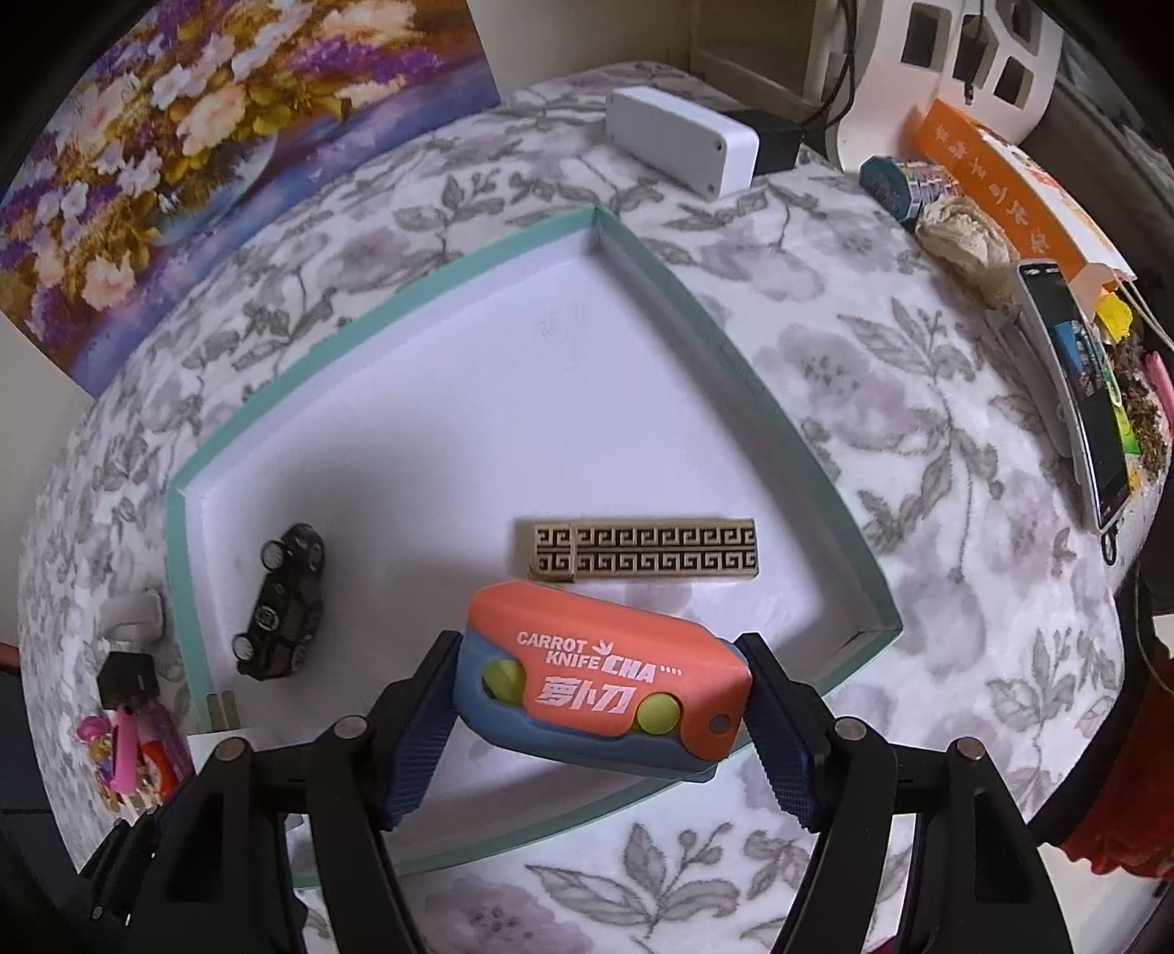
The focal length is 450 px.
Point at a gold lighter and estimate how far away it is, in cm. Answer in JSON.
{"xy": [646, 551], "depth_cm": 15.3}
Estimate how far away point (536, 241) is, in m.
0.19
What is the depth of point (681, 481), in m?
0.17
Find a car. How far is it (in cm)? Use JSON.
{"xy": [282, 601], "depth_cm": 14.9}
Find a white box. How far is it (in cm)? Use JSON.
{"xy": [682, 139], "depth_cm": 19.6}
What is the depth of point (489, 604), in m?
0.10
